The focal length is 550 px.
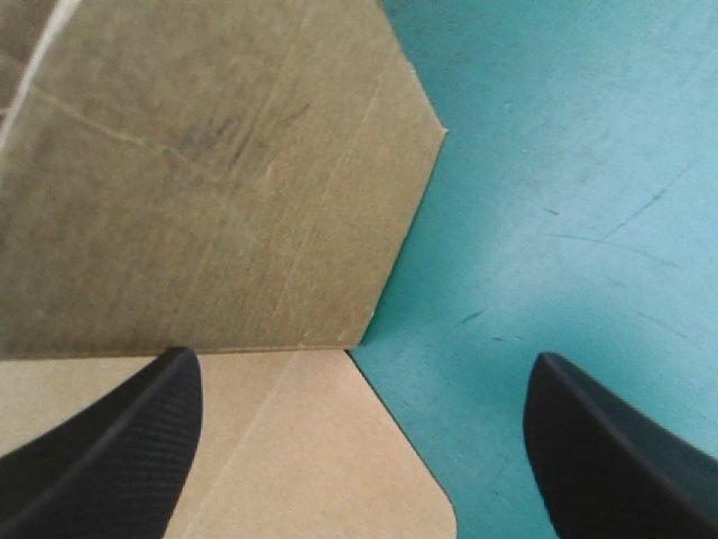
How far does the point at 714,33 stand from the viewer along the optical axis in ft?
0.68

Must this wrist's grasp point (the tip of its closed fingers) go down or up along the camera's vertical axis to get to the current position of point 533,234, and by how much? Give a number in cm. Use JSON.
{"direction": "up", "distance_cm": 3.6}

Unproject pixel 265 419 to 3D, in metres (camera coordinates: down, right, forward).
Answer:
(0.079, -0.042, 0.251)

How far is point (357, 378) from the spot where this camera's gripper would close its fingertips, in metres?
0.12

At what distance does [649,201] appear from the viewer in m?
0.21

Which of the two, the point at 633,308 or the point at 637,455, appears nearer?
the point at 637,455

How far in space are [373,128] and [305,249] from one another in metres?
0.04

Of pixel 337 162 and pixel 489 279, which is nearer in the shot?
pixel 337 162

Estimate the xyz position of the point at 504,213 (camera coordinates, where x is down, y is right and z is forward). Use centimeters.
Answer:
(-1.2, 6.0, 22.7)

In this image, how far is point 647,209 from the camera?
0.21 metres

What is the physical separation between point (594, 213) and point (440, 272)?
6.4 cm

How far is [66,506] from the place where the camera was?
0.07m

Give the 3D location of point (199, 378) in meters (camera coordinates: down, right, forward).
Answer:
(0.029, -0.034, 0.121)

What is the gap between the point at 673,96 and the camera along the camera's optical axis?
0.21 meters

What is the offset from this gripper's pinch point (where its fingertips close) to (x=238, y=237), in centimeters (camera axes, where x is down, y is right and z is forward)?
(-3.4, -3.1, 1.4)

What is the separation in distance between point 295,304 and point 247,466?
0.11m

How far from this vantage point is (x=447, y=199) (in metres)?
0.24

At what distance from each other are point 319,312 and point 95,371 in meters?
0.16

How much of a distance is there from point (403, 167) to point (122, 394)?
13.9 cm

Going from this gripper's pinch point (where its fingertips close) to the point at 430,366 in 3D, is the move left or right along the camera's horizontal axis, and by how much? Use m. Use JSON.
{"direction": "right", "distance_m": 0.029}

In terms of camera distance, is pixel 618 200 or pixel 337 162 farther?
pixel 618 200

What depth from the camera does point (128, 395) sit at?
0.313ft

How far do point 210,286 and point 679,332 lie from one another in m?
0.17

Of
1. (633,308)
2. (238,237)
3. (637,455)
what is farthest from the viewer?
(633,308)

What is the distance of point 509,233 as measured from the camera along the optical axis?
0.23 meters

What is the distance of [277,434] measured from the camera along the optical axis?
0.25m

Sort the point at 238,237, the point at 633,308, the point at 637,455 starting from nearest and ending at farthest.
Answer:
1. the point at 637,455
2. the point at 238,237
3. the point at 633,308
